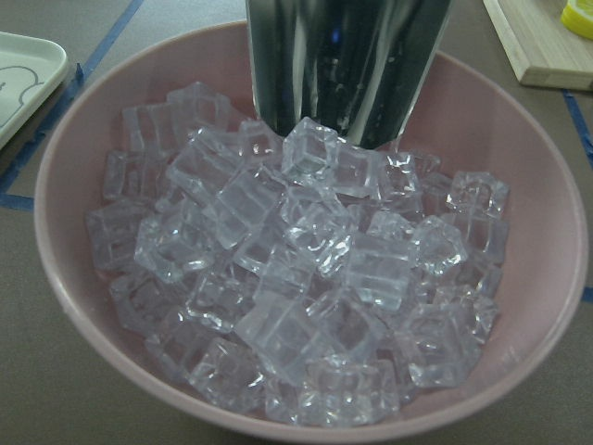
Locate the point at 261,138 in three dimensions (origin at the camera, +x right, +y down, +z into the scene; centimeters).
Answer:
(-1.7, -4.3, 21.3)

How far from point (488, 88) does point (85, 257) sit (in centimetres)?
19.2

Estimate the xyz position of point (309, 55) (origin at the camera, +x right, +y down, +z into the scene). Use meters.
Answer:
(0.005, -0.075, 0.192)

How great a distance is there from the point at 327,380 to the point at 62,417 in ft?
0.41

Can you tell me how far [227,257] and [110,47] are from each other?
0.905 ft

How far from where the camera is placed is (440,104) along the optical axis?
227 mm

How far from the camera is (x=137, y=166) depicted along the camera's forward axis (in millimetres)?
197

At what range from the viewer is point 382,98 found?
20.5 centimetres

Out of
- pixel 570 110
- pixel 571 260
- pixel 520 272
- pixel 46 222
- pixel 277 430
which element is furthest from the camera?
pixel 570 110

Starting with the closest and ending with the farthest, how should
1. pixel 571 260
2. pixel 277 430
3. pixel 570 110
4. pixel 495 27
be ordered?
1. pixel 277 430
2. pixel 571 260
3. pixel 570 110
4. pixel 495 27

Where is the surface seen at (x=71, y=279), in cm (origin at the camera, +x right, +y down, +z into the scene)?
(-7.0, 1.7, 13.4)

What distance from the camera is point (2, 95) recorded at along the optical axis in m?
0.31

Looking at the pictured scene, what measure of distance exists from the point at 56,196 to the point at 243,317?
8.1 centimetres

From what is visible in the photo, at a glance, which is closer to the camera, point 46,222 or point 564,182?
point 46,222

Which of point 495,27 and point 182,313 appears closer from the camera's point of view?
point 182,313

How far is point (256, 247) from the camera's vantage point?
0.18 m

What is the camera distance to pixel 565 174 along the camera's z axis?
0.583 ft

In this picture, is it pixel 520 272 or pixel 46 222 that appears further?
pixel 520 272

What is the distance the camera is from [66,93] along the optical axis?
32.2cm

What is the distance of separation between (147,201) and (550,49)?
14.97 inches

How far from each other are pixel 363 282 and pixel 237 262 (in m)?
0.05

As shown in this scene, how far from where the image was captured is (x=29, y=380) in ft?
0.65

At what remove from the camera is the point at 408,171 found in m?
0.22
